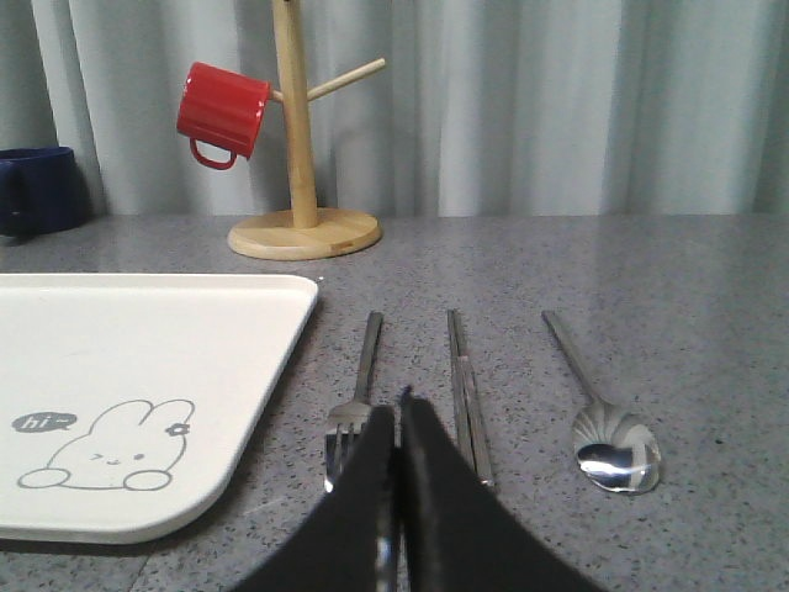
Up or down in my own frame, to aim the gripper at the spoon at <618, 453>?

It's down in the gripper's frame.

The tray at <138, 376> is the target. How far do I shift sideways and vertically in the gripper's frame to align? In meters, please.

The gripper should go 0.147 meters left and 0.101 meters down.

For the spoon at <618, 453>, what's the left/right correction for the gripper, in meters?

0.097 meters right, more or less.

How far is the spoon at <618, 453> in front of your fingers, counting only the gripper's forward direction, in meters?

Approx. 0.130 meters.

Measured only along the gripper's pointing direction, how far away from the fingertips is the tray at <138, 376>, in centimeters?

20.7 centimeters.

